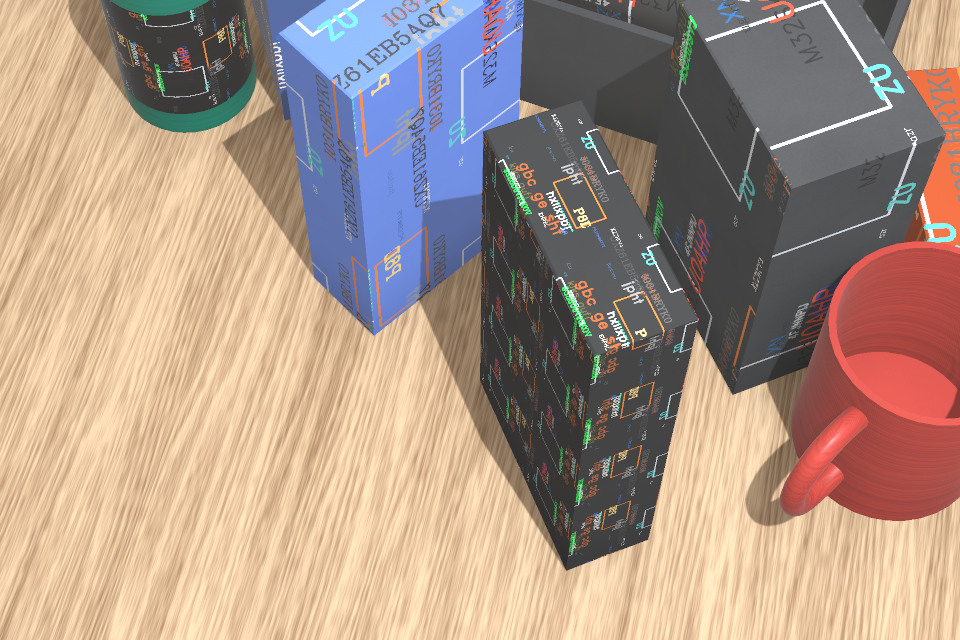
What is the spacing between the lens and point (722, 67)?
657 millimetres

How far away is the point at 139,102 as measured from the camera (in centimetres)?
83.1

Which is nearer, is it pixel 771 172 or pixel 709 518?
pixel 771 172

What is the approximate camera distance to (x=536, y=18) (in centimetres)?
79.3

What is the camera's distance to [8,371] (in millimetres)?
776

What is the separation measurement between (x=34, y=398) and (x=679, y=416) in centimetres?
27.9

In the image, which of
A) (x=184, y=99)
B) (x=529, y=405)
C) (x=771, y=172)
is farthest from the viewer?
(x=184, y=99)

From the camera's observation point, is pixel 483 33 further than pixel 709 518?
No

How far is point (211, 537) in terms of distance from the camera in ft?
2.423

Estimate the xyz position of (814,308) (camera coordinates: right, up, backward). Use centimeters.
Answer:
(13.7, 0.5, -72.9)

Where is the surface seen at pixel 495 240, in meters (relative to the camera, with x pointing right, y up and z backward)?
(0.006, 0.029, -0.652)

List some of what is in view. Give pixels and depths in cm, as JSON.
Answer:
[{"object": "mug", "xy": [900, 365], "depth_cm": 77.6}]

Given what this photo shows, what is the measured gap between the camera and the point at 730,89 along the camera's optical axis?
65.5 centimetres

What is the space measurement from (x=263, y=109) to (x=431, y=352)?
154 millimetres

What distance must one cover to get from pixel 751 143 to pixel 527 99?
213mm

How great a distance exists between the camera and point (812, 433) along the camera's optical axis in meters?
0.731

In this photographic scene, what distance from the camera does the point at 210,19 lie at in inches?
30.64

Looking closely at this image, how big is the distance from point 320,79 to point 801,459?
0.231 metres
